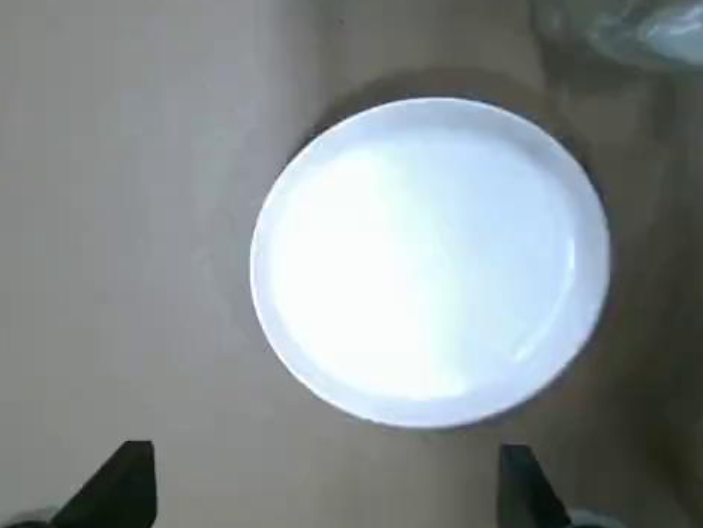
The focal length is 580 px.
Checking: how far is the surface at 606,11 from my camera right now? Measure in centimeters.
26.9 cm
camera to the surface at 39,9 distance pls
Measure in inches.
11.0 in
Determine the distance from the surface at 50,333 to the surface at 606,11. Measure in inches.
13.7 in
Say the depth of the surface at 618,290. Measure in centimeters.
32.4 cm
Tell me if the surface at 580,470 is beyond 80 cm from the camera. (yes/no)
no
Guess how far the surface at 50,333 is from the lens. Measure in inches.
13.7 in
